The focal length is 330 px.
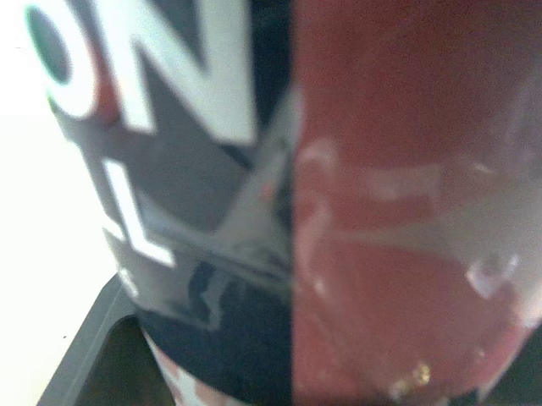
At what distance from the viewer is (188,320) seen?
0.047m

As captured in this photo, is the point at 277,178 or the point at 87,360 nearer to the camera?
the point at 277,178

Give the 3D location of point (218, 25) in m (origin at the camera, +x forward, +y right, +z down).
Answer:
(0.029, -0.005, -0.016)

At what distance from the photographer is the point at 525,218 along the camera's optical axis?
0.122 ft

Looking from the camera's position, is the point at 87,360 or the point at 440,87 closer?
the point at 440,87

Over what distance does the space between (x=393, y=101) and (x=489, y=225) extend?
1.9cm

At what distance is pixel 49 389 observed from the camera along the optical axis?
6.0cm

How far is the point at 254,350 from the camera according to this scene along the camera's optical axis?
0.046m

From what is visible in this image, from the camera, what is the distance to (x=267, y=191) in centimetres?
3.5

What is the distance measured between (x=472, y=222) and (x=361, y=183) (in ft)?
0.047

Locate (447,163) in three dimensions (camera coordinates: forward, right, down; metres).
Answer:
(0.032, 0.017, -0.004)

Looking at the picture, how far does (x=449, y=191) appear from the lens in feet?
0.111

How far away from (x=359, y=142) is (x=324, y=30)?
0.034 ft

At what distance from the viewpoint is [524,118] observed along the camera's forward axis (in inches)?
1.20

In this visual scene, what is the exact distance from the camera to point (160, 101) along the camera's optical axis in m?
0.034

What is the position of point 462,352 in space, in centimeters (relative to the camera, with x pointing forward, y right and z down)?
(4.6, 2.7, 2.1)

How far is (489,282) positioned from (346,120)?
29 millimetres

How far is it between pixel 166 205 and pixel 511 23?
0.122ft

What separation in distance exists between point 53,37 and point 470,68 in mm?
40

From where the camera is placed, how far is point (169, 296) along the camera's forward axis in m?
0.047
